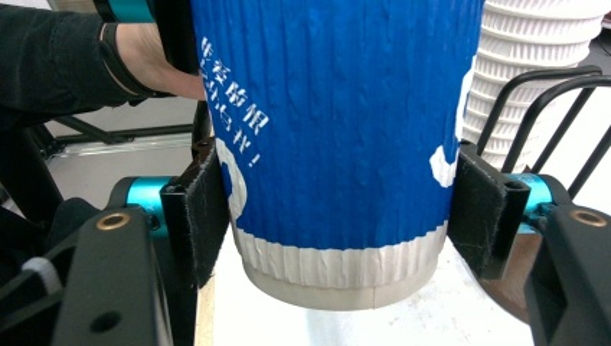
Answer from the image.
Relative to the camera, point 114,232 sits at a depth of 6 cm.
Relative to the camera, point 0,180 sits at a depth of 36 cm.
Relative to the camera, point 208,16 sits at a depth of 7 cm.
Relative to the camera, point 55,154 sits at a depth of 138 cm.
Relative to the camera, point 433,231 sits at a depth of 8 cm.
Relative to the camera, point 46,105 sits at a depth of 30 cm.
